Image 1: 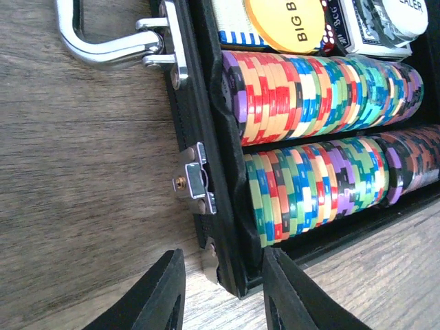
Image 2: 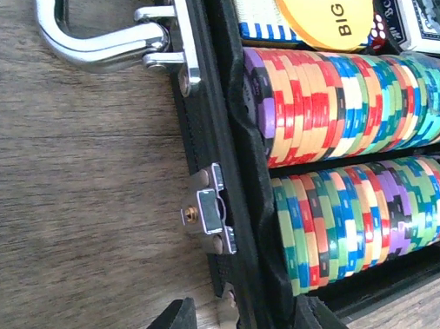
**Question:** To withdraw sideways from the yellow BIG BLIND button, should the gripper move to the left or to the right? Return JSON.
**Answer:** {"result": "left"}

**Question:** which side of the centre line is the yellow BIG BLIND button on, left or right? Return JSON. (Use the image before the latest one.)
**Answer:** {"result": "right"}

